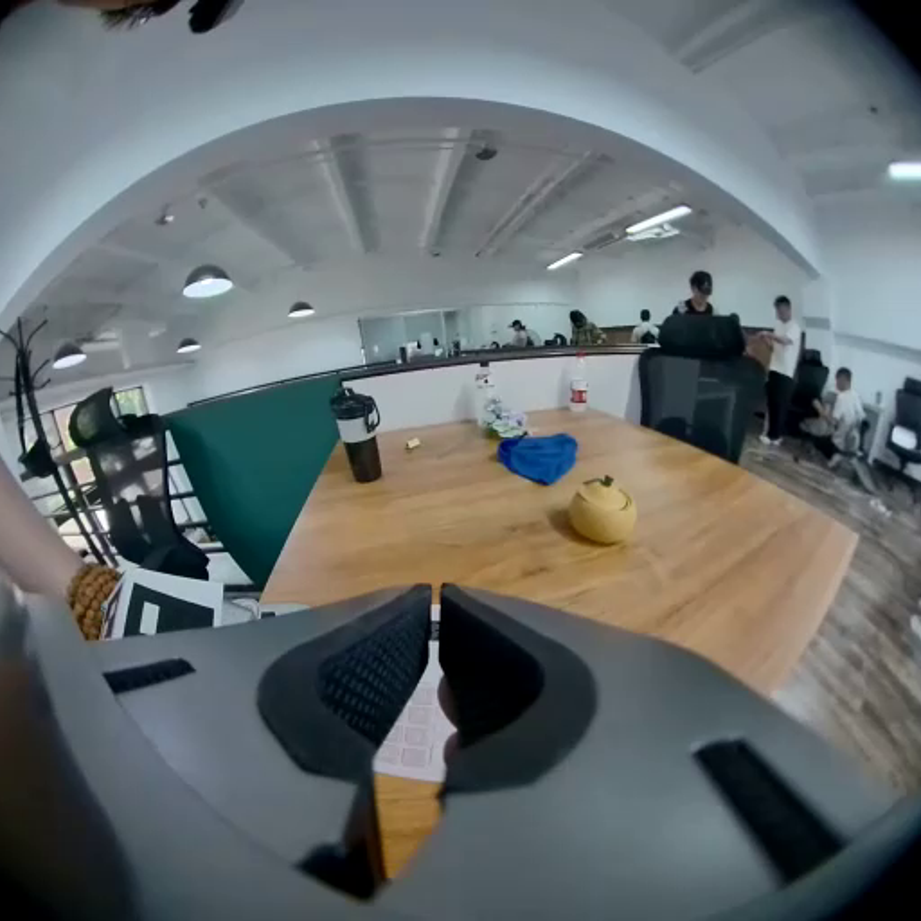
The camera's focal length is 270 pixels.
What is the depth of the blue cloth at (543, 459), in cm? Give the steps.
Real size ≈ 17.8 cm
Edges: (499, 462), (576, 458)
Size in pixels = √((576 - 499)² + (462 - 458)²) = 77 px
Distance from the camera = focal length × real size / size in pixels = 270 × 17.8 / 77 = 62.4 cm
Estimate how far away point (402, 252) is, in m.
4.886
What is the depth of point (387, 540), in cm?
41.6
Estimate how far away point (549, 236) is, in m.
4.105
